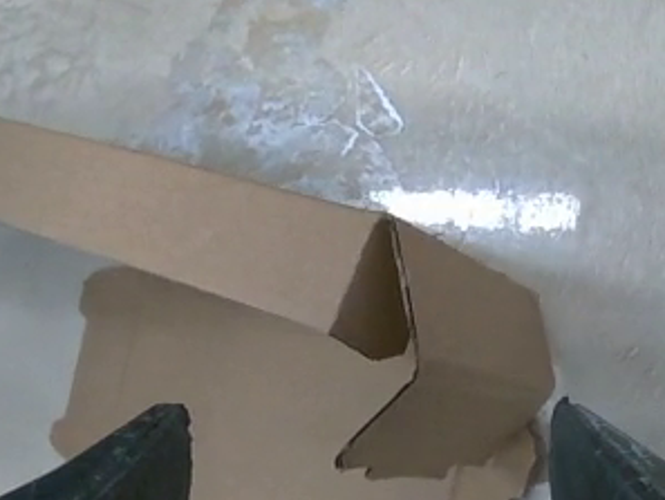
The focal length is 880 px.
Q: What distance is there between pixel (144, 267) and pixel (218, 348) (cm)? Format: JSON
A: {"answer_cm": 10.3}
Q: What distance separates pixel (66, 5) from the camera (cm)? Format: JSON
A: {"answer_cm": 32.1}
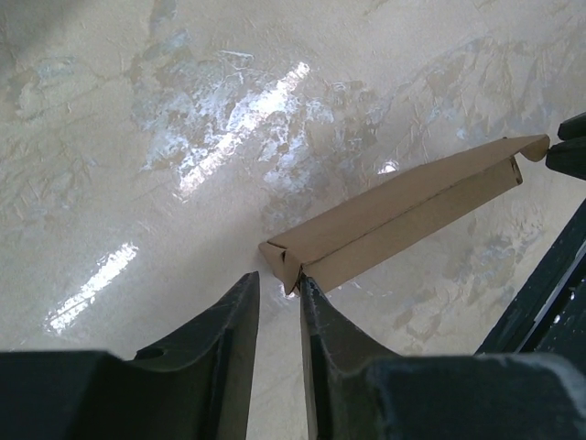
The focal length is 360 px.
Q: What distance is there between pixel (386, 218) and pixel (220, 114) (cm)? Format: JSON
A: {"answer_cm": 13.1}
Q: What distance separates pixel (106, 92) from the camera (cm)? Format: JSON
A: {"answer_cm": 21.5}
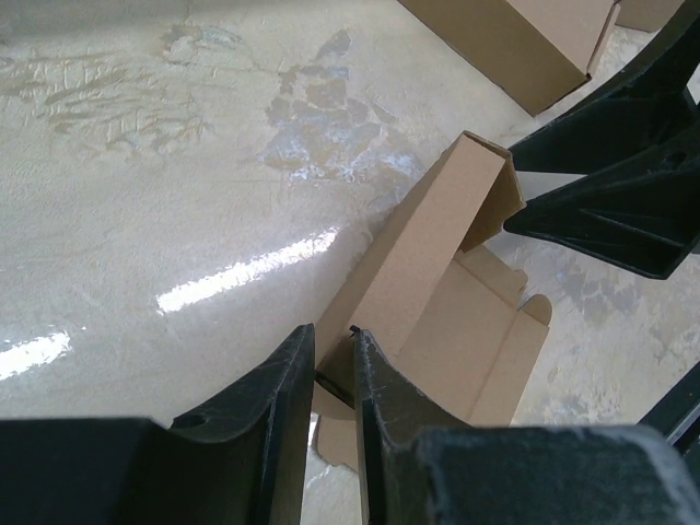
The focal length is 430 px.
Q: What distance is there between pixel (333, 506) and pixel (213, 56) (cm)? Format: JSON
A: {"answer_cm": 25.4}
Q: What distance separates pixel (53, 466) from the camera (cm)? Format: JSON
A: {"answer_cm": 3.1}
